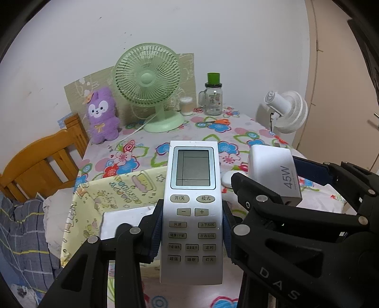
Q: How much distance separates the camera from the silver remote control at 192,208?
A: 0.102 metres
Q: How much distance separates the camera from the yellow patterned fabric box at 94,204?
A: 0.237 metres
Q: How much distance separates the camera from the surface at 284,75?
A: 0.744 metres
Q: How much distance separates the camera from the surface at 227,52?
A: 0.556 metres
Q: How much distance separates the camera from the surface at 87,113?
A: 0.457 metres
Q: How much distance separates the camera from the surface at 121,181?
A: 0.226 metres
